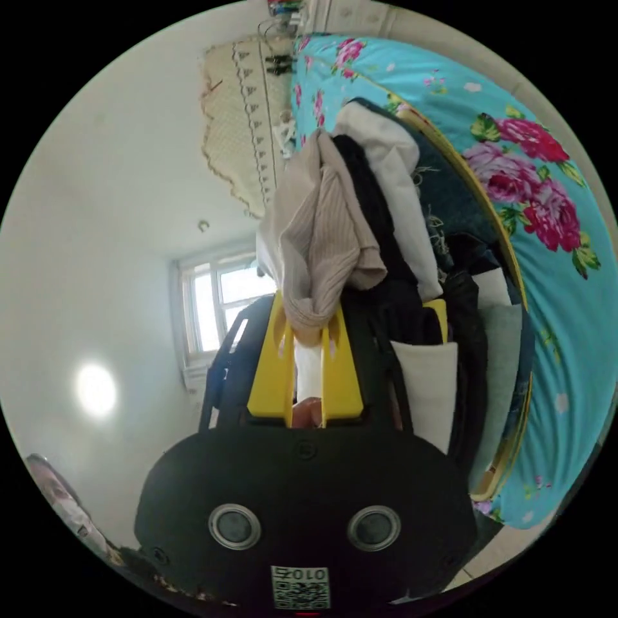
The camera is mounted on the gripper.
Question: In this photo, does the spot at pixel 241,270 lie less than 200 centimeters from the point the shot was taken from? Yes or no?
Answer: no

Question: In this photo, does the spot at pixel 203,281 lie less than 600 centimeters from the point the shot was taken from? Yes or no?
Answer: yes

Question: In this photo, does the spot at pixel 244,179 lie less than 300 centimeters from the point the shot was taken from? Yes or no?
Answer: yes

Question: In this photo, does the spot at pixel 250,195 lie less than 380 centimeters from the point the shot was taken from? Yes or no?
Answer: yes

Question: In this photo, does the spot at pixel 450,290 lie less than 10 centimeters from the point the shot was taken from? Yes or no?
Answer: no

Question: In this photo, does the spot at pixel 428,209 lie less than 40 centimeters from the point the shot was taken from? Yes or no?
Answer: yes

